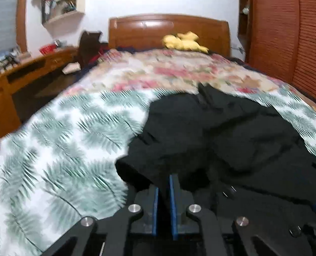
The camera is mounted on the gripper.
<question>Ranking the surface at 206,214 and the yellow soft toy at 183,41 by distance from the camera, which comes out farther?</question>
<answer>The yellow soft toy at 183,41</answer>
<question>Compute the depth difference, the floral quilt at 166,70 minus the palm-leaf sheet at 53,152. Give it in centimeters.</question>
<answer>Approx. 68.9 cm</answer>
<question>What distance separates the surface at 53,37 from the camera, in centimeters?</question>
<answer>Approx. 150.6 cm</answer>
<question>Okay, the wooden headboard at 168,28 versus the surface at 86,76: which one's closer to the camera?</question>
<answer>The surface at 86,76</answer>
